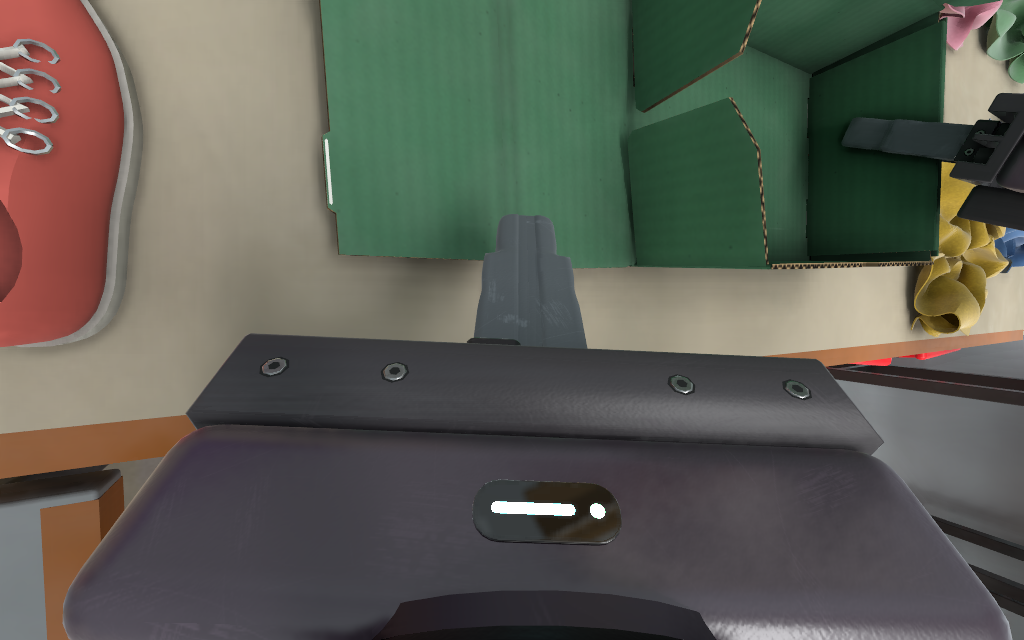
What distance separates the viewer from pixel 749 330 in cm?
34.5

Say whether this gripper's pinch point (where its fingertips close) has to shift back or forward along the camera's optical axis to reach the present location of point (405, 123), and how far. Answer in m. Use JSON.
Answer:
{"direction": "forward", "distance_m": 0.021}

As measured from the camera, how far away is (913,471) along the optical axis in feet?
5.165

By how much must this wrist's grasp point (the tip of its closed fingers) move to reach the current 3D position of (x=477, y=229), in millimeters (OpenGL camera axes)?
(-22, 13, -42)

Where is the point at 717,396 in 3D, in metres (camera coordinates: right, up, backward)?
(0.035, -0.013, -0.072)

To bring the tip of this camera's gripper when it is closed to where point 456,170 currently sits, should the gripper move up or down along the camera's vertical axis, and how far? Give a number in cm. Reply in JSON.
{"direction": "up", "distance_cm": 3.9}

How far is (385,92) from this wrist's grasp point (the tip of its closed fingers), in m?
0.089

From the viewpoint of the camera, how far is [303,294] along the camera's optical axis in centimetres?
19.4

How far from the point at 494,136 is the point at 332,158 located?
79 mm

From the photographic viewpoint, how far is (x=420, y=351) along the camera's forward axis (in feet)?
0.251

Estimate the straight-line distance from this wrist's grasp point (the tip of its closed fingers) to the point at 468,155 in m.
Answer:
0.065

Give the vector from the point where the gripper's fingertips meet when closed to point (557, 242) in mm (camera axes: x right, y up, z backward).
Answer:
(20, 11, -68)

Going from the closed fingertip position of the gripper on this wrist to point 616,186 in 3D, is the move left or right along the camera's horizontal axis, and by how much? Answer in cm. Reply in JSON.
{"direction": "right", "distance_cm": 5.8}

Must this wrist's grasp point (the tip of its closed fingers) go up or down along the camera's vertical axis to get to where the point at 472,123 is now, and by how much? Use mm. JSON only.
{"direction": "up", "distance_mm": 63}

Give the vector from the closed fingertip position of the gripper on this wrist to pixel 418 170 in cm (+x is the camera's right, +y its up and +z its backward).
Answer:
(-4.7, 3.5, -2.5)

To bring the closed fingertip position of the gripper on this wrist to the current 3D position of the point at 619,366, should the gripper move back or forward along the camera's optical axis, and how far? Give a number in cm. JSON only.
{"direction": "back", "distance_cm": 8.5}

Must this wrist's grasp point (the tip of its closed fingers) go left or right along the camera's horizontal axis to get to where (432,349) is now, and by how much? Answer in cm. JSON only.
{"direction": "left", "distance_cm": 2.0}

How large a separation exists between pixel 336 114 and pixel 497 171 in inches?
2.98

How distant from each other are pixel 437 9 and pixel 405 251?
0.110m

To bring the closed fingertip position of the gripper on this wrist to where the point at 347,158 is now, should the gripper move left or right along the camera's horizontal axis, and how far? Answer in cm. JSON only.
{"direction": "left", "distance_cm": 7.2}
